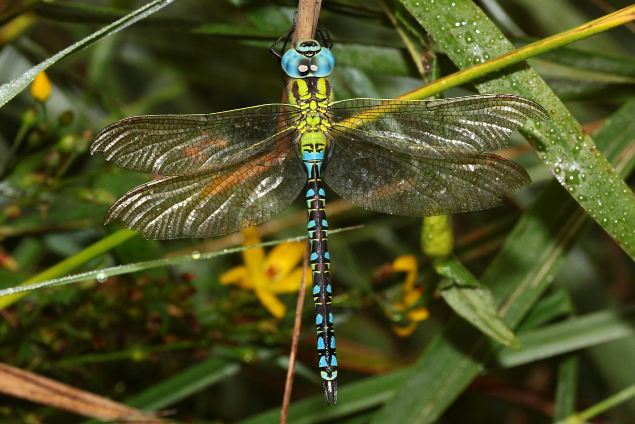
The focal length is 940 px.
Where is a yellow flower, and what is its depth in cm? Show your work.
Position in the image: (269, 271)
Opposite edges: (231, 268), (311, 281)
Apparent size = √((311 - 231)² + (281 - 268)²) = 81 px
Real size ≈ 1.7 cm
Depth = focal length · real size / apparent size = 940 · 1.7 / 81 = 19.7 cm
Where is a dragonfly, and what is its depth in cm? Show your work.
Position in the image: (316, 156)
Opposite edges: (94, 152), (548, 117)
Apparent size = √((548 - 94)² + (152 - 117)²) = 455 px
Real size ≈ 8.4 cm
Depth = focal length · real size / apparent size = 940 · 8.4 / 455 = 17.4 cm
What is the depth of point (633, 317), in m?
0.20
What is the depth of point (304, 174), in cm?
18.5
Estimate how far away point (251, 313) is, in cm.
19.5
